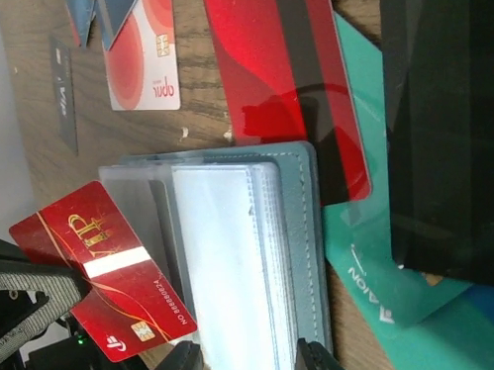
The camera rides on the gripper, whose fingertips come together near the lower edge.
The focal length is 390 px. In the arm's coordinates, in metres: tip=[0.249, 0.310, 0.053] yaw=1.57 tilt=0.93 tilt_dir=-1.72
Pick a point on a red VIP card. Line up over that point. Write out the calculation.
Red VIP card: pixel (133, 313)
Spot straight below the gripper: (352, 312)
Error right in the image: about -0.102 m
Error up in the image: about -0.037 m
Image right, in the arm's axes = (cos(yaw), sin(yaw)) = (cos(1.57), sin(1.57)) = (0.001, 1.000)
Image up, in the arm's axes = (-sin(yaw), cos(yaw)) = (-1.000, 0.001)
Move = error right * image right + error up * image up = -0.102 * (0.001, 1.000) + (-0.037) * (-1.000, 0.001) = (0.037, -0.102) m
Goal = tip + move = (0.249, 0.310) + (0.037, -0.102) = (0.286, 0.208) m
Length of the move = sqrt(0.037^2 + (-0.102)^2) = 0.109 m
Lined up before the move (within 0.02 m)? 0.109 >= 0.02, so no
